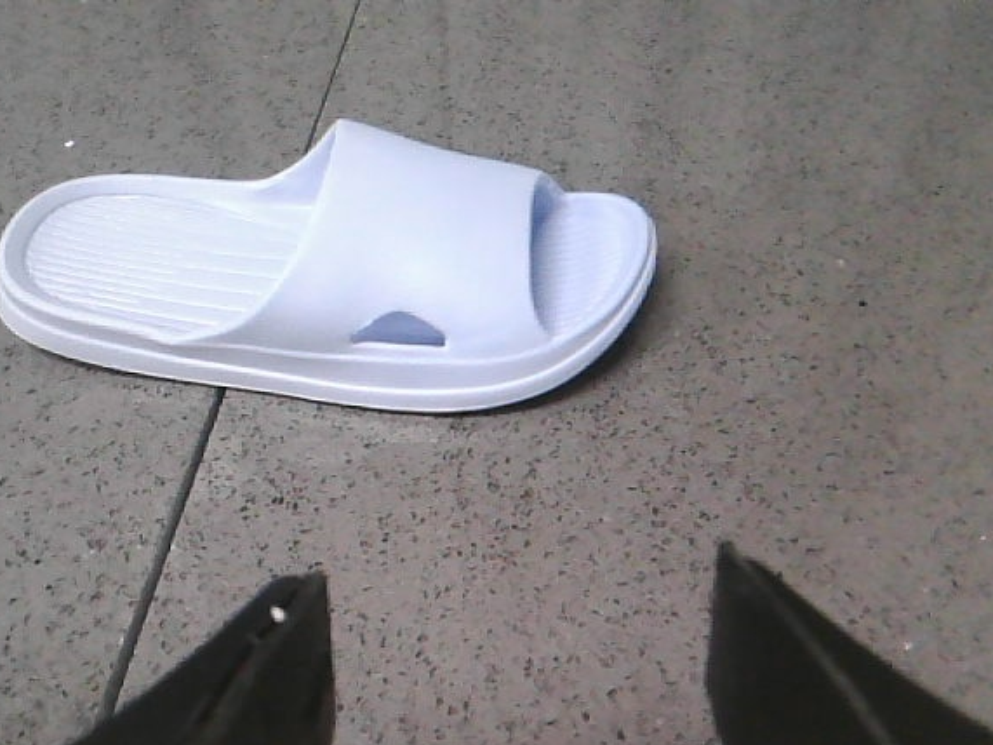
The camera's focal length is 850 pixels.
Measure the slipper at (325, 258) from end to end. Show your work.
Physical span: about 22.9 cm
Edge pixels: (17, 213), (638, 305)
Span in the image = sqrt((638 - 17)^2 + (305 - 213)^2) = 628 px
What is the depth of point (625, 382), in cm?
31.0
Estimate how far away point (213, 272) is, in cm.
31.1
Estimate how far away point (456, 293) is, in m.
0.28
